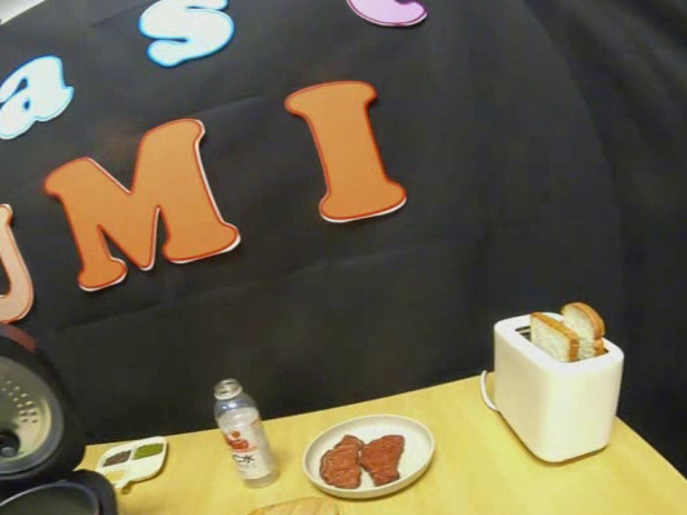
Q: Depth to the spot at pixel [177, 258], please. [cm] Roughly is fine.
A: around 73 centimeters
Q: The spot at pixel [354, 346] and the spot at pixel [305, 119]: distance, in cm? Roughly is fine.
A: around 48 centimeters
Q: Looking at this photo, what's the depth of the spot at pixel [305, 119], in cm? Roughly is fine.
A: around 73 centimeters
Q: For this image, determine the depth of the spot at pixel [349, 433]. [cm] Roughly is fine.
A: around 60 centimeters
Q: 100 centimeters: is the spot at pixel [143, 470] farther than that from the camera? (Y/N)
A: N
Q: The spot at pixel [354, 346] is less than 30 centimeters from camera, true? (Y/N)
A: N
